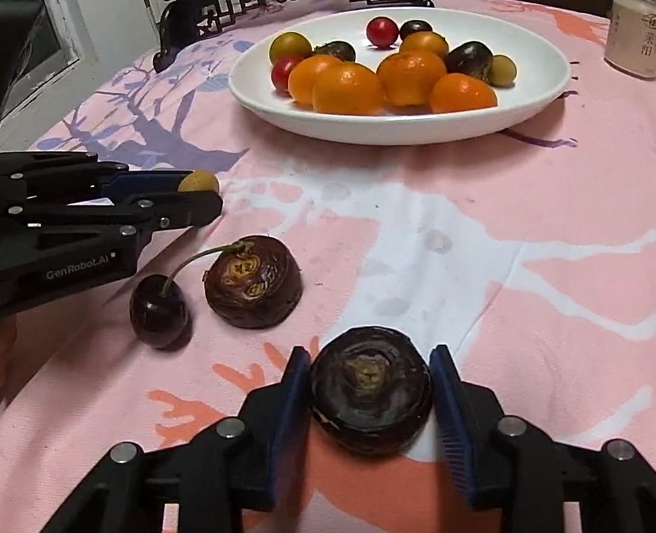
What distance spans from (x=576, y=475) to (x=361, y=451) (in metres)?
0.06

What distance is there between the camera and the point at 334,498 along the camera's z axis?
0.10m

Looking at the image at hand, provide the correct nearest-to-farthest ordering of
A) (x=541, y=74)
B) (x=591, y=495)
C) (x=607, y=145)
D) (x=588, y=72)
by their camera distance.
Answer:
(x=591, y=495)
(x=607, y=145)
(x=541, y=74)
(x=588, y=72)

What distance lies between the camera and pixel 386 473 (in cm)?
10.5

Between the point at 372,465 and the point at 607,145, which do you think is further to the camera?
the point at 607,145

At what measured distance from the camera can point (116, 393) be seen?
0.14 m

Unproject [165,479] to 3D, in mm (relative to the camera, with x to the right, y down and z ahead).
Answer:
(-38, 47, 69)

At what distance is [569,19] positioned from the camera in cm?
36.2

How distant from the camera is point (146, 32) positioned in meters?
1.11

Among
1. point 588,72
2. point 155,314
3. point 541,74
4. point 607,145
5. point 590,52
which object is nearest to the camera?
point 155,314

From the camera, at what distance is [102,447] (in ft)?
0.40

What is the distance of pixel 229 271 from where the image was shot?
0.15m

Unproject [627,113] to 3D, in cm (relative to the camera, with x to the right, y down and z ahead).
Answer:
(22.4, -11.8, 19.9)

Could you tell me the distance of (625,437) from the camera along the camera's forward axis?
0.286 feet

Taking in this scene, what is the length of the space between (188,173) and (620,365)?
229 millimetres

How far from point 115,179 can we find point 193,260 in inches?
2.46

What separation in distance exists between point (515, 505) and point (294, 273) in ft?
0.38

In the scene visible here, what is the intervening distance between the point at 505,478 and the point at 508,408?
52 mm

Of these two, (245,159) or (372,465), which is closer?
(372,465)

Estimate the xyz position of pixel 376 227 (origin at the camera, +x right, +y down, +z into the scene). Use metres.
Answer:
(0.022, -0.018, 0.172)

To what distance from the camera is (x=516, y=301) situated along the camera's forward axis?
0.437 ft

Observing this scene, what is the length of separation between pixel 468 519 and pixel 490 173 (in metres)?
0.17
